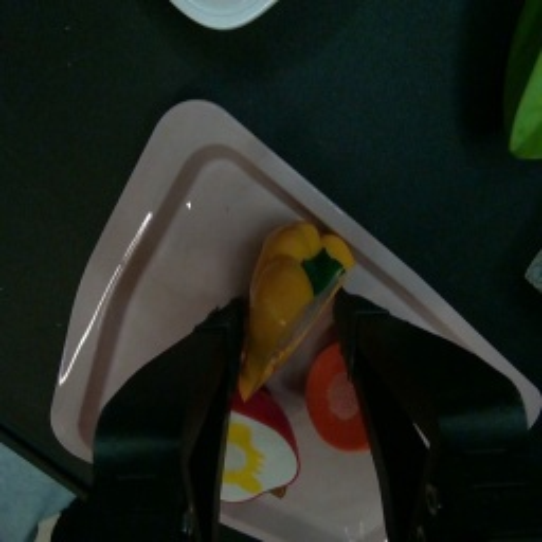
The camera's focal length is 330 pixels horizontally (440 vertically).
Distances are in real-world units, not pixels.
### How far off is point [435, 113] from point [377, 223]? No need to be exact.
Point [377, 223] and point [435, 113] are 4 centimetres apart.

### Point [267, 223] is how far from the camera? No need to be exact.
The depth of point [267, 223] is 16 centimetres.

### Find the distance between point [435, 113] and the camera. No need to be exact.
By my estimate, point [435, 113] is 15 centimetres from the camera.

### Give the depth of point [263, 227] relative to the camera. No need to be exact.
The distance between the lens and point [263, 227] is 16 centimetres.

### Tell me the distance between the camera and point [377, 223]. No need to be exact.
Relative to the camera, point [377, 223] sits at a depth of 17 centimetres.

